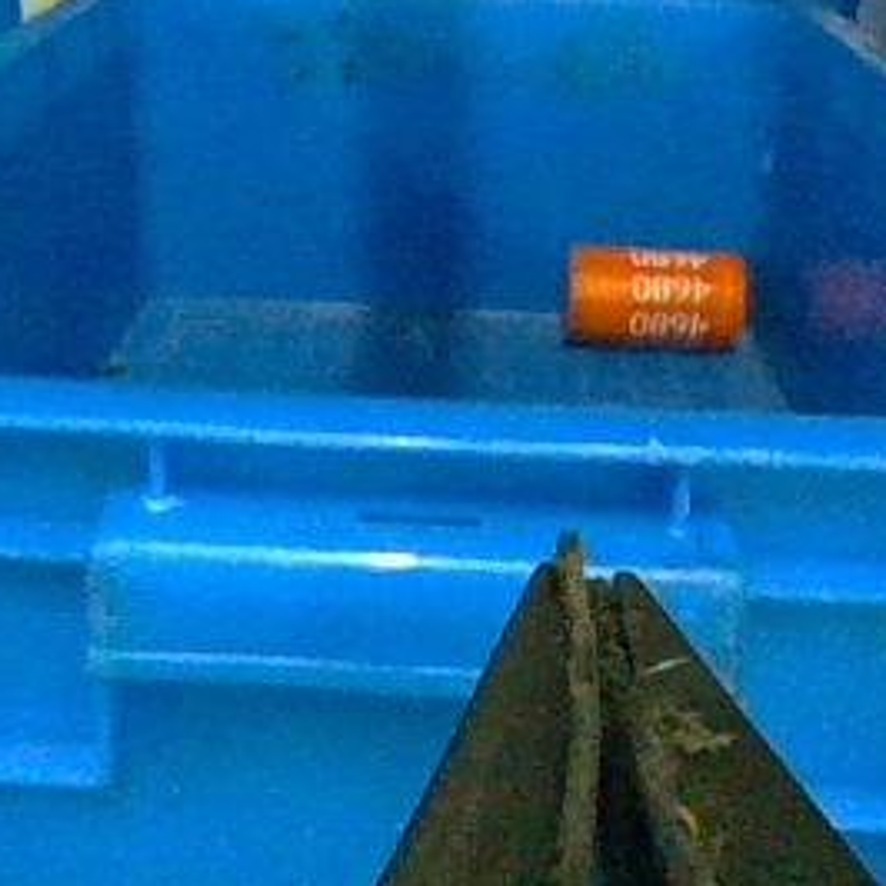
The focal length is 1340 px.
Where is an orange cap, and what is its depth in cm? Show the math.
Position in the image: (631, 294)
Edges: (568, 293), (748, 303)
Span in pixels = sqrt((748 - 568)^2 + (303 - 293)^2) = 180 px
True span: about 7.9 cm
Depth = focal length * true span / span in pixels = 1340 * 7.9 / 180 = 58.8 cm
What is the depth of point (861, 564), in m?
0.22
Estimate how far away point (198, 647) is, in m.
0.21
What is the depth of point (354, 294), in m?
0.64
